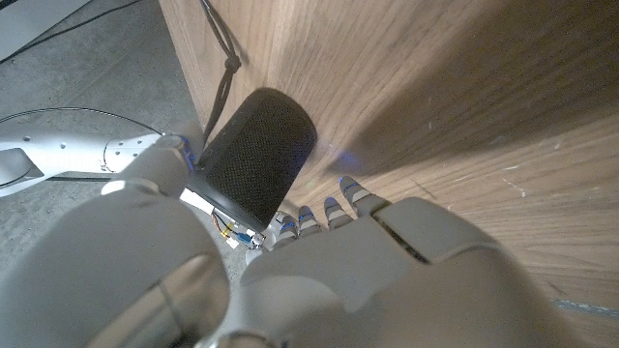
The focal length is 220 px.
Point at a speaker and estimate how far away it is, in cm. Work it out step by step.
Pixel: (254, 156)
Endpoints: (222, 211), (289, 99)
Apparent size = √((289 − 222)² + (211 − 99)²) = 131 px
True size ≈ 10.4 cm
Distance = focal length × true size / apparent size = 220 × 10.4 / 131 = 17.5 cm
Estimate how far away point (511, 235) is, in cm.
18.0
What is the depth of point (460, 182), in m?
0.16
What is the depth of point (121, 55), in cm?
92.8
